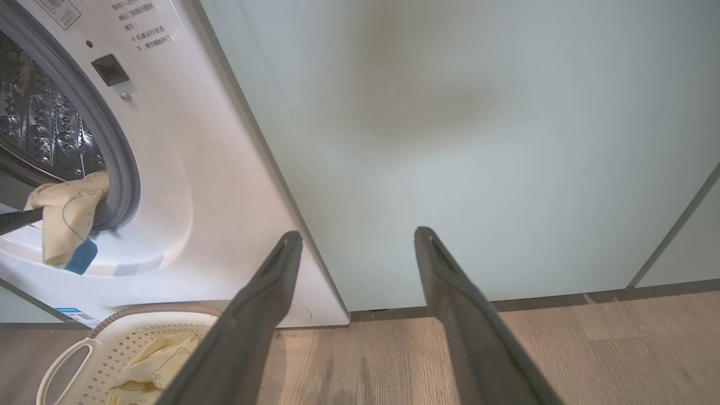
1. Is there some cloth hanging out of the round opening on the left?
Yes, a pale yellow cloth is hanging out of it.
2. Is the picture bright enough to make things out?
Yes, the scene is lit well enough to see the main objects clearly, with a soft shadow on the pale panel.
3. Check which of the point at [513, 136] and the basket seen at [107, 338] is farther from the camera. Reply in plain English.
As for the point at [513, 136] and the basket seen at [107, 338], the farther away is the basket seen at [107, 338].
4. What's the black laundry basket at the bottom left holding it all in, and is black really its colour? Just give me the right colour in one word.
White
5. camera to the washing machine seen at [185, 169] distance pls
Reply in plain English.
The washing machine seen at [185, 169] has a depth from the camera of 10.4 inches.
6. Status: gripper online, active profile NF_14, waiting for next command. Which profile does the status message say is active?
Profile NF_14
